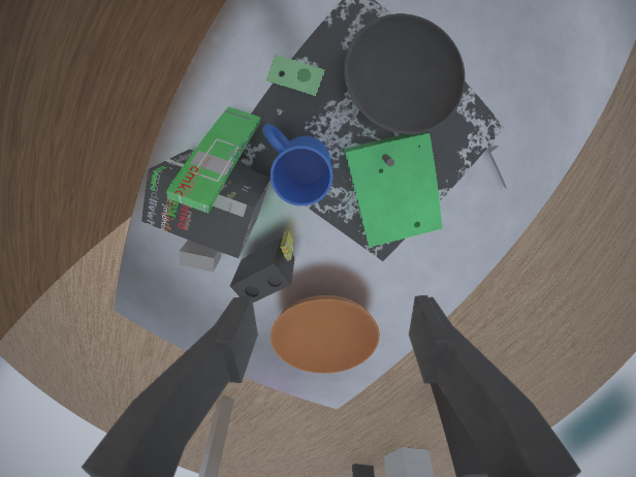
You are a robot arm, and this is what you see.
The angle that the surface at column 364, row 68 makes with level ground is 29 deg.
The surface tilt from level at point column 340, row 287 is 0 deg.
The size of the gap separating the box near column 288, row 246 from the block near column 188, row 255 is 10.9 cm.
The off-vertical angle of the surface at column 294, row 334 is 55 deg.
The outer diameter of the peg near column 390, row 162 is 1.0 cm.
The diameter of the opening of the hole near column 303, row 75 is 1.8 cm.
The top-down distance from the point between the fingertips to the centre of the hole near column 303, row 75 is 13.5 cm.
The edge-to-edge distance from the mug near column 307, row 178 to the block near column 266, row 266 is 9.2 cm.
